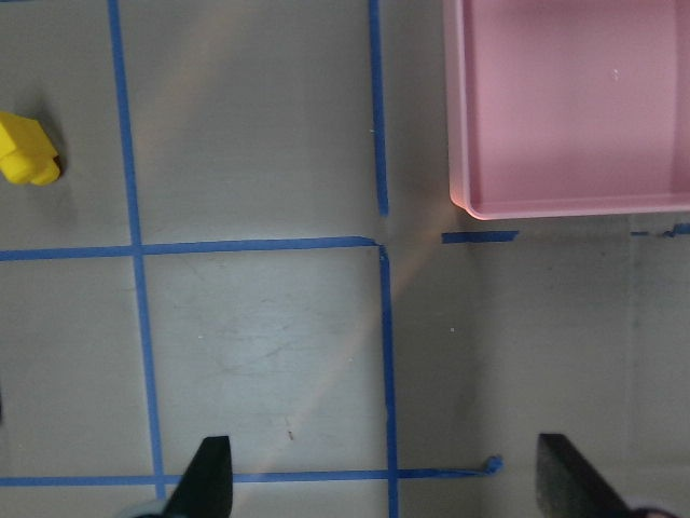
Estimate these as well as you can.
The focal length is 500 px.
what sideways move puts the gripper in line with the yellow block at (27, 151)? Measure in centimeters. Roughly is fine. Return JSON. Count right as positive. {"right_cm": -29}
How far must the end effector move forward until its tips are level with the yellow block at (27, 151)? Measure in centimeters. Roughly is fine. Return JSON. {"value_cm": 28}
